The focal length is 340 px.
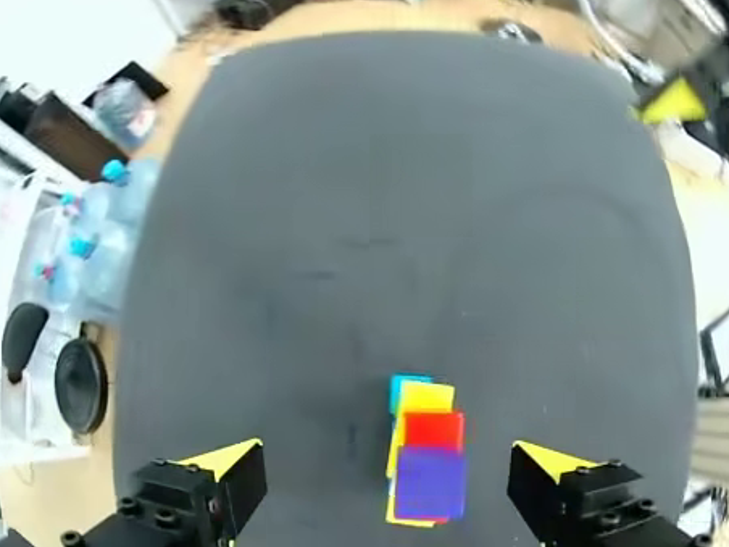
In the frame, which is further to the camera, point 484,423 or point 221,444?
point 221,444

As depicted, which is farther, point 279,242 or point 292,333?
point 279,242

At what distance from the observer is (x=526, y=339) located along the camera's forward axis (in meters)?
0.27

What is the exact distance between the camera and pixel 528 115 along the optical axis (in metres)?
0.35

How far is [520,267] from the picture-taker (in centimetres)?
29.3

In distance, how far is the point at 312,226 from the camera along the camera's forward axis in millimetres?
333

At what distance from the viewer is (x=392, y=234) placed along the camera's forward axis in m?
0.32

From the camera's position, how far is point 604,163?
31.9cm

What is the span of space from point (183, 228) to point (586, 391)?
46.0 centimetres

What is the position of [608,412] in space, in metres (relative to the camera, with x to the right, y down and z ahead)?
(0.229, 0.122, 0.238)

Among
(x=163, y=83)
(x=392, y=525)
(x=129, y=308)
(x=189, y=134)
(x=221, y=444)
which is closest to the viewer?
(x=392, y=525)

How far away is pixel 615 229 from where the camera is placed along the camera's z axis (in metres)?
0.29

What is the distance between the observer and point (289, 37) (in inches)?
18.07

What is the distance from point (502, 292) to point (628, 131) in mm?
326

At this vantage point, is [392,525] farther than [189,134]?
No

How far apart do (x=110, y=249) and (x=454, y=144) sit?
101.6cm

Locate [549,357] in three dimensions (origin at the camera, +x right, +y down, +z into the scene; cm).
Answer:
(16.5, 7.1, 26.4)

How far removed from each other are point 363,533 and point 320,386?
14.2 cm

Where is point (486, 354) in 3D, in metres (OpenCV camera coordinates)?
(0.105, 0.068, 0.273)

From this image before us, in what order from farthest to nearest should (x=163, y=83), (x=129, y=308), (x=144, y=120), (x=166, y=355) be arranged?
(x=163, y=83) → (x=144, y=120) → (x=129, y=308) → (x=166, y=355)

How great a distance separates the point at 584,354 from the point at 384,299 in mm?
195

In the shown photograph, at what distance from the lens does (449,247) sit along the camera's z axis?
308mm

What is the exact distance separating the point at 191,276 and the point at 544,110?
460 mm
